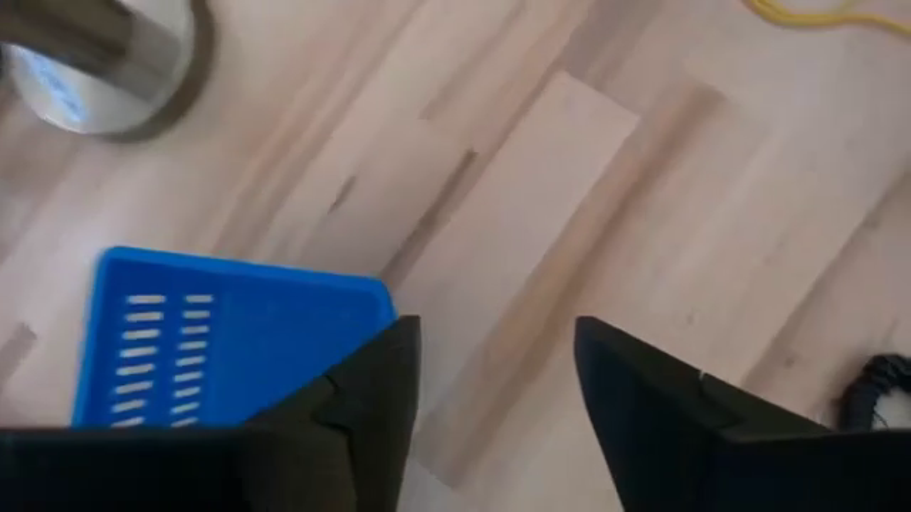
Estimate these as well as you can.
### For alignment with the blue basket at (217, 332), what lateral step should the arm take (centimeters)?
About 12.4 centimeters to the left.

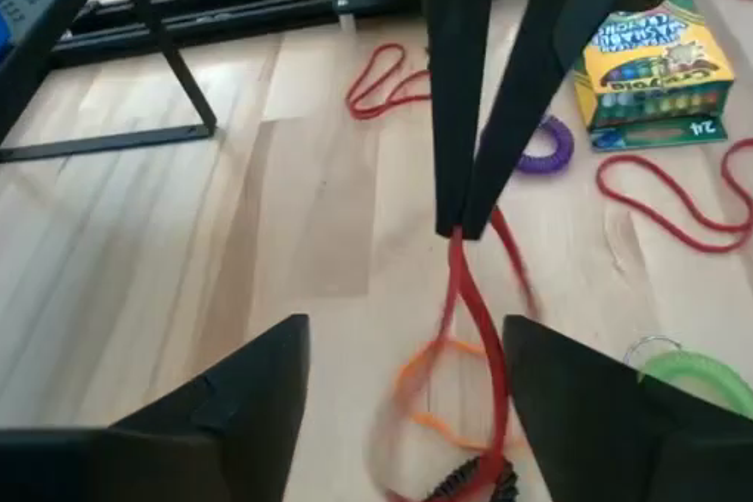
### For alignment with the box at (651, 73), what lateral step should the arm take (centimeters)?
About 15.2 centimeters to the right.

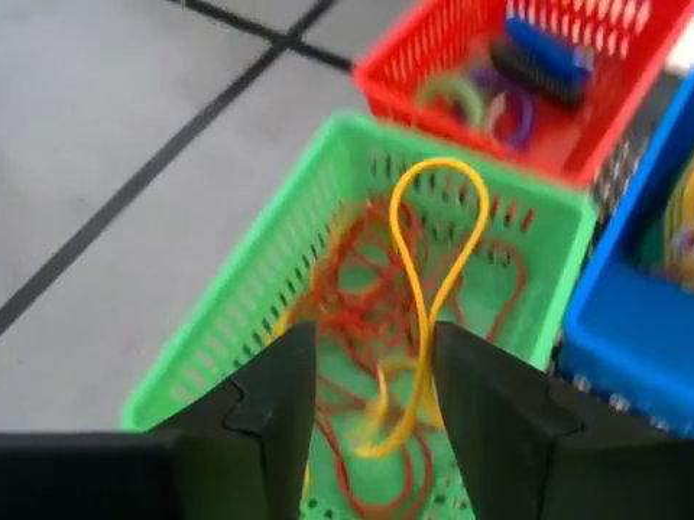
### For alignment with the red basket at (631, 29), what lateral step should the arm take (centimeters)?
About 15.5 centimeters to the right.

